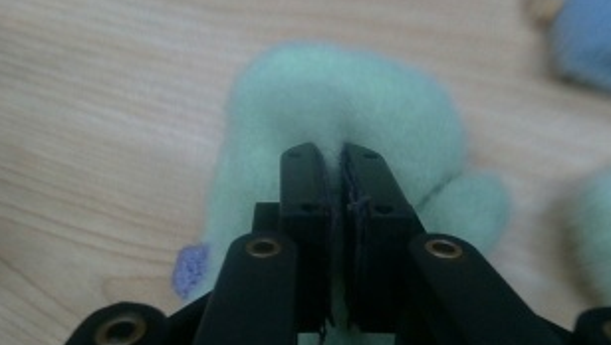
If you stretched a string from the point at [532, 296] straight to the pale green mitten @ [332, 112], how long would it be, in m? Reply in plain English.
The point at [532, 296] and the pale green mitten @ [332, 112] are 0.073 m apart.
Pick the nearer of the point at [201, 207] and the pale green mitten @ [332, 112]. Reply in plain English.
When the point at [201, 207] and the pale green mitten @ [332, 112] are compared by distance to the camera, the closer is the pale green mitten @ [332, 112].
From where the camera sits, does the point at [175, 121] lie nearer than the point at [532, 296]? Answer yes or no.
no
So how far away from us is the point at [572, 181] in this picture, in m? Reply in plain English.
From where the picture was taken, the point at [572, 181] is about 0.130 m away.
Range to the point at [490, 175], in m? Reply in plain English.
The range from the camera to the point at [490, 175] is 0.131 m.
